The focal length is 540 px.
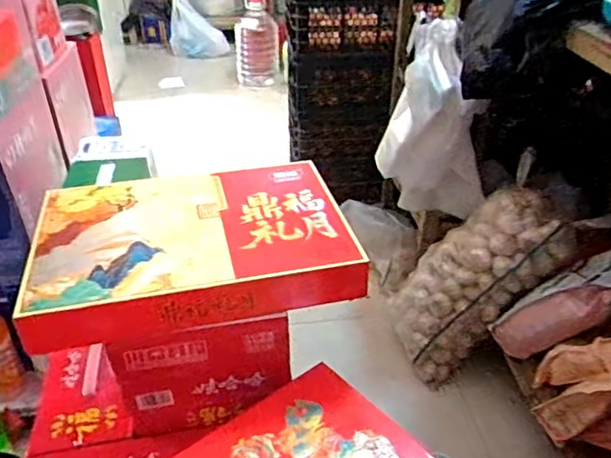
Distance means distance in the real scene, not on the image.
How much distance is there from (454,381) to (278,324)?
2.602ft

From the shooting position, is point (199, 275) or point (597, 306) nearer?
point (199, 275)

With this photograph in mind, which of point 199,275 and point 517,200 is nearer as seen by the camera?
point 199,275

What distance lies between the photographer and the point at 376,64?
1.654m

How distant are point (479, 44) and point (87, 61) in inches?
45.81

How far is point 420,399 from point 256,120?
1.488 meters

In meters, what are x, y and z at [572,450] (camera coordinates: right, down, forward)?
(0.487, 0.403, 0.984)

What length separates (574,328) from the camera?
1.073 meters

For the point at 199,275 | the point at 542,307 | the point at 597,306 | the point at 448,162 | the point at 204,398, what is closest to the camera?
the point at 199,275

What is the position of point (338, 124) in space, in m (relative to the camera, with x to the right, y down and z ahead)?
(0.107, -0.339, 1.758)

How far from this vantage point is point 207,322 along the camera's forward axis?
0.603 m

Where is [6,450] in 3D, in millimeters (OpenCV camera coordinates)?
(-571, 424, 1031)

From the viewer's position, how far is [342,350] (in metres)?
1.443

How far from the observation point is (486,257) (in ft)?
3.844

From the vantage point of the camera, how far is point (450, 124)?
117.1 cm

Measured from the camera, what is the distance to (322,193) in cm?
73.6

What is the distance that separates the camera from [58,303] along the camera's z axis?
558 mm

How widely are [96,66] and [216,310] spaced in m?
1.324

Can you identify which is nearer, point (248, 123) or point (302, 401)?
point (302, 401)

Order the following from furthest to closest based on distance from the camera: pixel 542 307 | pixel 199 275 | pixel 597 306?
pixel 542 307 > pixel 597 306 > pixel 199 275

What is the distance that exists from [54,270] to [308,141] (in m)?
1.358

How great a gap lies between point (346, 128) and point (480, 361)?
2.823ft

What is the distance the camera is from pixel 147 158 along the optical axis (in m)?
1.075
